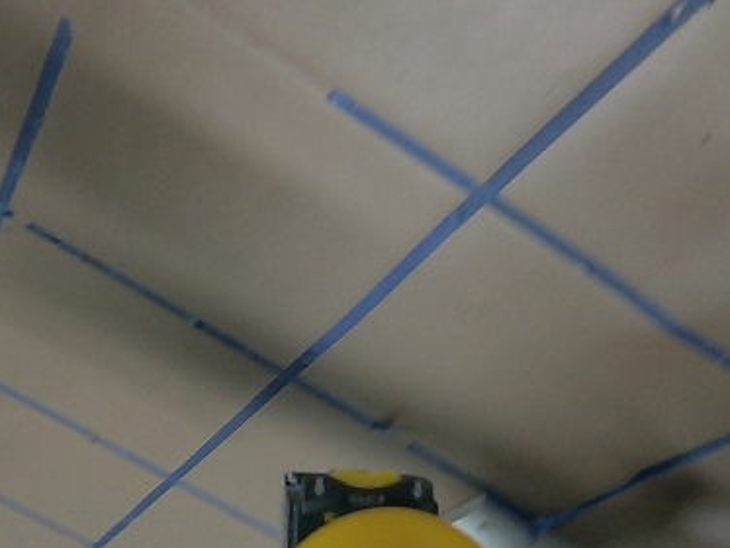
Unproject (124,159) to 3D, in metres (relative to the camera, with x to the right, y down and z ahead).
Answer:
(-0.149, -0.071, 0.559)

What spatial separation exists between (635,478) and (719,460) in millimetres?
64

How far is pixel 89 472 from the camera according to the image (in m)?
0.89

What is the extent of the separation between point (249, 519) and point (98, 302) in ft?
1.02

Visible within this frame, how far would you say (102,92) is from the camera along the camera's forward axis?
20.57 inches

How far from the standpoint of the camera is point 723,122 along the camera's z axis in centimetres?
44.5

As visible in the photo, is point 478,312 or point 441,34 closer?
point 441,34

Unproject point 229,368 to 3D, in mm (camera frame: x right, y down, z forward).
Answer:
(-104, 73, 698)

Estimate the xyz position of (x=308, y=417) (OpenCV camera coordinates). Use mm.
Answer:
(-45, 114, 720)

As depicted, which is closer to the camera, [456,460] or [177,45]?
[177,45]

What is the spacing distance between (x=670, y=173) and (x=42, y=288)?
1.491ft

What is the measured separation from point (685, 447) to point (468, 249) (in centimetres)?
22.3

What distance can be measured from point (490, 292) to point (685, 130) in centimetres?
16.1

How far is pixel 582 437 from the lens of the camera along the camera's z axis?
25.69 inches

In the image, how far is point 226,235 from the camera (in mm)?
588

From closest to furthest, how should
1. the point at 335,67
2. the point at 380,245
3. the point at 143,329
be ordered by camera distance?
1. the point at 335,67
2. the point at 380,245
3. the point at 143,329

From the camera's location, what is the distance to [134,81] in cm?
51.1

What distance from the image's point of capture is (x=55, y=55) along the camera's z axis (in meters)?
0.51

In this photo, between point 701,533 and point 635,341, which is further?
point 701,533

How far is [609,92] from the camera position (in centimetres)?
44.7

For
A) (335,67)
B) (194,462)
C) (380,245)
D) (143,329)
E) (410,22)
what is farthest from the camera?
(194,462)

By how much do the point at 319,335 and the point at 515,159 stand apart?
0.21 meters

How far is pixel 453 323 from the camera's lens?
0.60 metres
